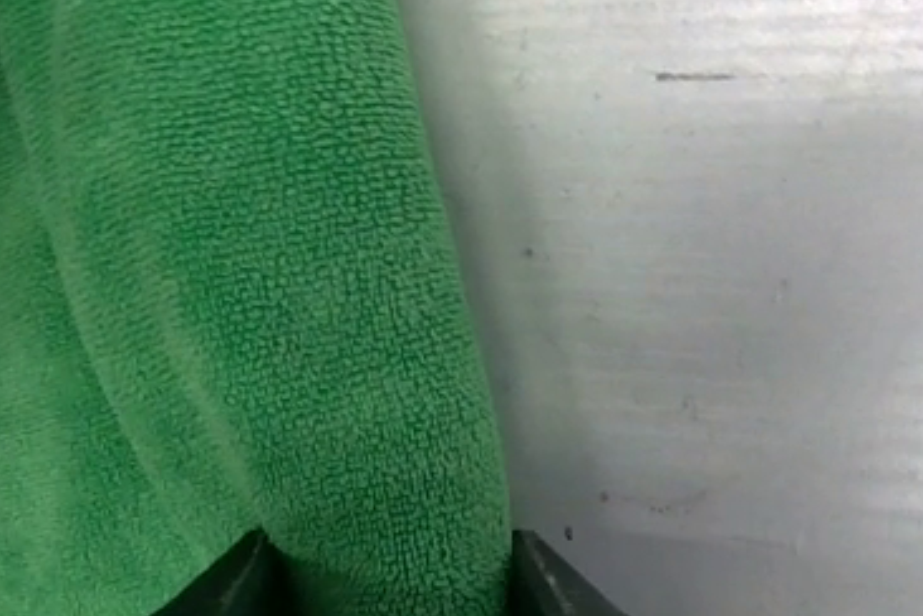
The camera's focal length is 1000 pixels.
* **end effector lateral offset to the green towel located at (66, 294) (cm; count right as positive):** -4.7
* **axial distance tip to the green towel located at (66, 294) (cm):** 2.5
